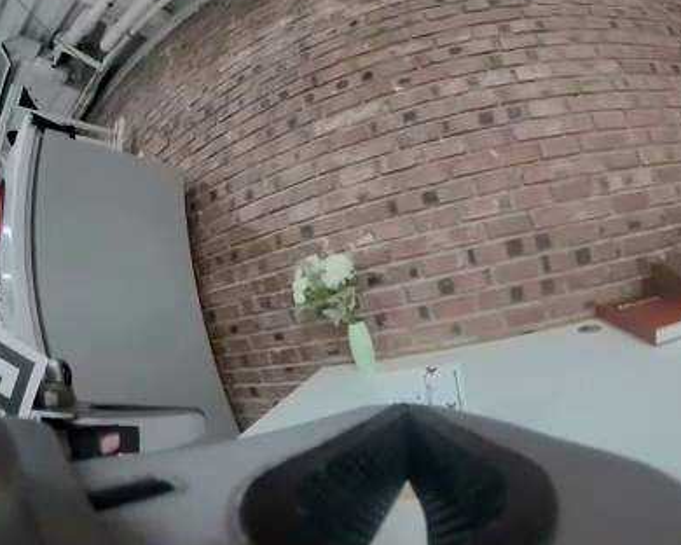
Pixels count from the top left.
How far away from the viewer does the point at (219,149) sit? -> The point at (219,149) appears at a camera distance of 91.6 centimetres.
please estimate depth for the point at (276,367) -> The point at (276,367) lies at roughly 85.7 centimetres from the camera.
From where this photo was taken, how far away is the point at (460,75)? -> The depth of the point at (460,75) is 57.6 centimetres.
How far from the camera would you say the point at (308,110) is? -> The camera sees the point at (308,110) at a depth of 76.3 centimetres.
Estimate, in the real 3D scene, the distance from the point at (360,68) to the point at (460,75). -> The straight-line distance between the point at (360,68) and the point at (460,75) is 29.6 centimetres.
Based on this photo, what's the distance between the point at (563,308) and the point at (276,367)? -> Taking depth into account, the point at (563,308) and the point at (276,367) are 86.9 centimetres apart.
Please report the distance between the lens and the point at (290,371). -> From where the picture was taken, the point at (290,371) is about 83.5 centimetres away.
